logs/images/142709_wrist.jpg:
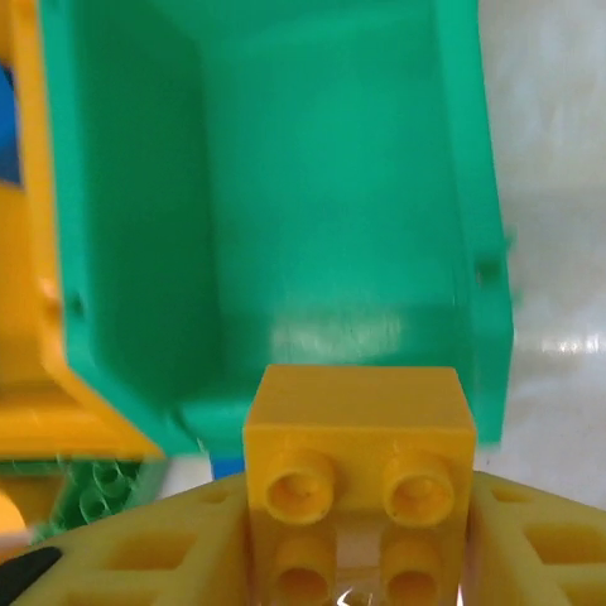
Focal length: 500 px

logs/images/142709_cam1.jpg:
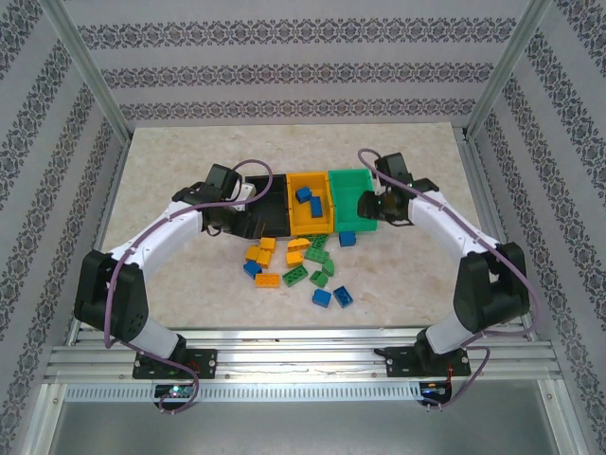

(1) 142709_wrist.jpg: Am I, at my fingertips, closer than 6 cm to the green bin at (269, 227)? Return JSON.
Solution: {"answer": false}
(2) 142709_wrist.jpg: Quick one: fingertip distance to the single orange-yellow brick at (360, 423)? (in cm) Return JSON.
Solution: {"answer_cm": 3.0}
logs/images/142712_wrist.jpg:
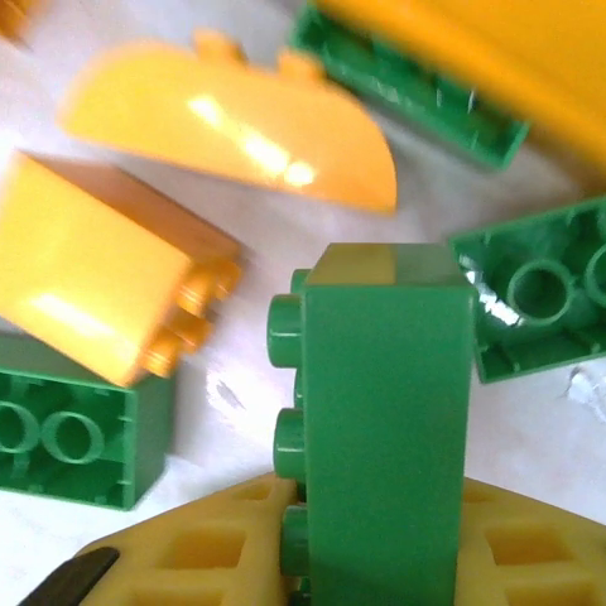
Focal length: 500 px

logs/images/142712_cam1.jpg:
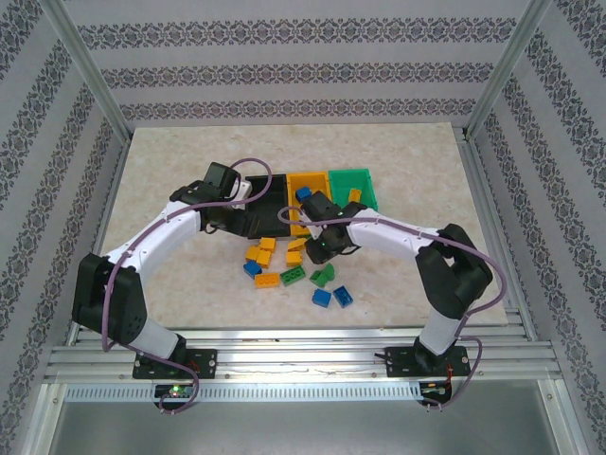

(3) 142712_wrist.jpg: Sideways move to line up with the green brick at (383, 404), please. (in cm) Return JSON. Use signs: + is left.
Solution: {"left_cm": -0.2}
